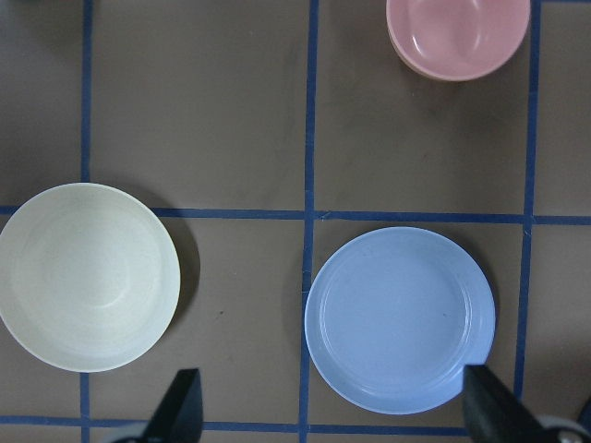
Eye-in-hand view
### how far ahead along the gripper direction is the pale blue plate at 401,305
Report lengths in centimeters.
30.7

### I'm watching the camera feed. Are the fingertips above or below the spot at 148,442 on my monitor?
Above

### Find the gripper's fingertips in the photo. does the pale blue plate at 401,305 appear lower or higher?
Higher

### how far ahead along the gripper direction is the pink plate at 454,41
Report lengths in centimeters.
32.6

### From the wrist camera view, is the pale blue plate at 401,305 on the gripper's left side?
No

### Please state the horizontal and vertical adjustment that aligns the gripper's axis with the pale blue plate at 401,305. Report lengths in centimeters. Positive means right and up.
(10.1, -6.9)

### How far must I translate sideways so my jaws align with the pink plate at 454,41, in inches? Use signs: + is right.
6.1

